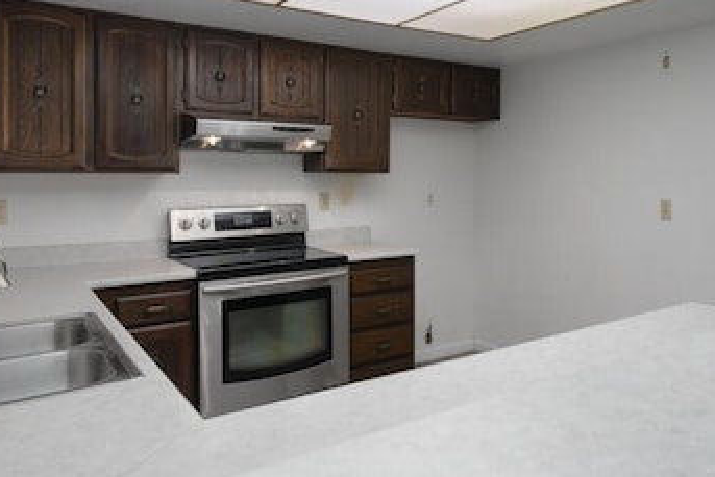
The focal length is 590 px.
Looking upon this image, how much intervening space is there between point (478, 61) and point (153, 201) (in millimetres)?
2179

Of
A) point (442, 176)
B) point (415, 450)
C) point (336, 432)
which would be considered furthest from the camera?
point (442, 176)

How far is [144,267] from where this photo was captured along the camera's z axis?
318 cm

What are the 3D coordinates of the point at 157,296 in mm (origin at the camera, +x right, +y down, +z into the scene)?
(-872, 246, 2974)

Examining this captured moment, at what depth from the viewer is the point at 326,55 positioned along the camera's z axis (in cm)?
349

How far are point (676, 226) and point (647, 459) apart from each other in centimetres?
271

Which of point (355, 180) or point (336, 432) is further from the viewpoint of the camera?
point (355, 180)

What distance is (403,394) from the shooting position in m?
1.33

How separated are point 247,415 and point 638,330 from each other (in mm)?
1115

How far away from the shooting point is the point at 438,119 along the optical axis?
4232 millimetres

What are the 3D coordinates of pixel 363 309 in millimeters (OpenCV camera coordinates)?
(63, 393, 3517)

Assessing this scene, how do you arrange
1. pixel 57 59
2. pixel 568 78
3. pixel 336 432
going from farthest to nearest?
pixel 568 78, pixel 57 59, pixel 336 432

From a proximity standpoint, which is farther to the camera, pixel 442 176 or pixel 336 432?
pixel 442 176

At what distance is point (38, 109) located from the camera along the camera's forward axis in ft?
9.62

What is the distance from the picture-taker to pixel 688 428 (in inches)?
30.0

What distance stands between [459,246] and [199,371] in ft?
7.01

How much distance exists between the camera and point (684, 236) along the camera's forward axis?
2.95 meters

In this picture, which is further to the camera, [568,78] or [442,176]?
[442,176]

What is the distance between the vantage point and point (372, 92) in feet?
12.0

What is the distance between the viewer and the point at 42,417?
1318 mm

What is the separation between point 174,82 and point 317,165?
941 millimetres

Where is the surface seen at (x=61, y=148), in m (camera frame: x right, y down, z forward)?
(-1.30, -0.43, 2.98)

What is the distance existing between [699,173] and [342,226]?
7.32 ft
